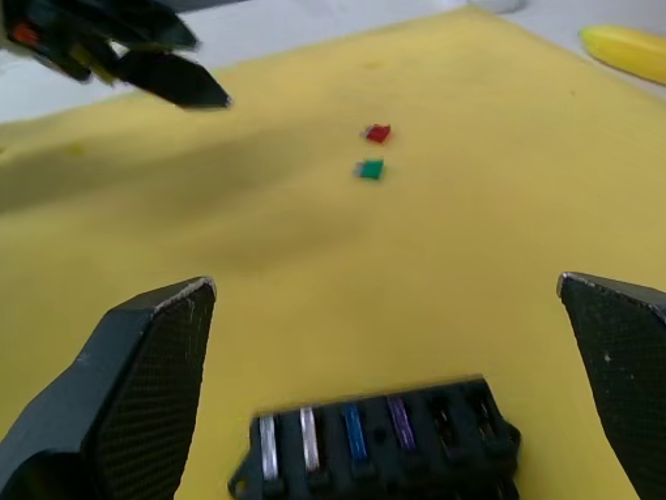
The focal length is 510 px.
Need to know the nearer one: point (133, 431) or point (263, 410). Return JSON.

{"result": "point (133, 431)"}

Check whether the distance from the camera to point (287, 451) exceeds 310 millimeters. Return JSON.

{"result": false}

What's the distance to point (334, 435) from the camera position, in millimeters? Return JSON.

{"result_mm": 177}

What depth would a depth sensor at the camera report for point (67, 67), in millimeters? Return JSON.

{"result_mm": 287}

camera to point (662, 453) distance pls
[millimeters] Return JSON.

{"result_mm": 70}

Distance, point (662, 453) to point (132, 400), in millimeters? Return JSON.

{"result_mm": 73}

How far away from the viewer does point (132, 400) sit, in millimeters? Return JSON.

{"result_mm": 65}

